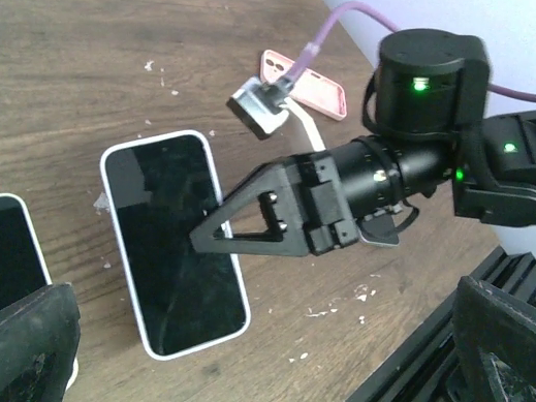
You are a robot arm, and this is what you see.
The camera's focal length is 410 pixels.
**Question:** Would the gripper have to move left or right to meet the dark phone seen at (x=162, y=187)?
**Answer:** left

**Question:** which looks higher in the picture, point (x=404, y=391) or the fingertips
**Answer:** the fingertips

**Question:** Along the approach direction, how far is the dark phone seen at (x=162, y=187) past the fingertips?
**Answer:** 174 mm

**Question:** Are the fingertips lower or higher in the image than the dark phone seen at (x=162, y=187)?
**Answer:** lower

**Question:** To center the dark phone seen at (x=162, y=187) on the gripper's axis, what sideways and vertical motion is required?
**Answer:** 70 mm left, 64 mm down

